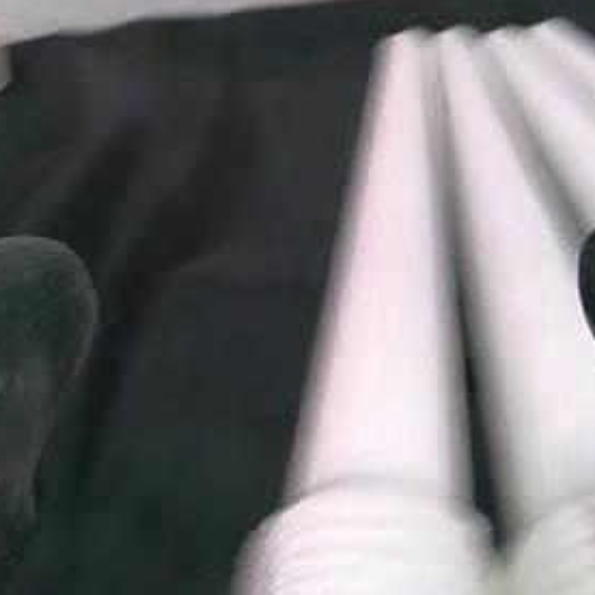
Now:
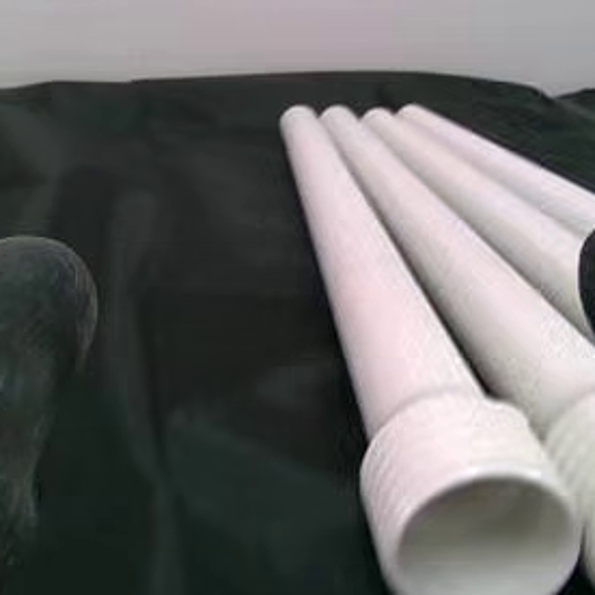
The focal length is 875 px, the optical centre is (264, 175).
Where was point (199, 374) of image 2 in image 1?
[160, 392]
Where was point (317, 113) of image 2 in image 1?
[427, 38]
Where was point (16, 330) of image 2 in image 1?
on the gripper
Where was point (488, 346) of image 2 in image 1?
[497, 386]
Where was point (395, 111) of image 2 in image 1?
[525, 29]
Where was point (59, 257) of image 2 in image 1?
on the gripper
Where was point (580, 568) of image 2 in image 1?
out of view
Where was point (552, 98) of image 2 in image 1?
out of view
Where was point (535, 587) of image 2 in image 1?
out of view
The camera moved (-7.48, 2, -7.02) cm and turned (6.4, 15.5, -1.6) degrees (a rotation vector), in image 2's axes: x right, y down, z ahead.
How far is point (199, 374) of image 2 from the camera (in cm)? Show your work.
Same point in image 1: (160, 392)
Lens distortion: small
Corrected for the turn = (160, 392) rotated by (-6.4, -15.5, 1.6) degrees = (-112, 514)
Parallax in x = -112 − 199 = -311 px
Pixels from centre = -112 − 264 = -376 px
Depth = (focal length × move right − pixels from centre × move ahead) ÷ parallax = (875 × (-7.48) − (-376) × (-7.02)) ÷ (-311) = (-6545 − 2639.52) ÷ (-311) = -9184.52 ÷ (-311) = 29.5 cm
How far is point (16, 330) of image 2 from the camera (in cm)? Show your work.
Same point in image 1: it moves with the camera, so can't triangulate
Depth ≈ 7.6 cm
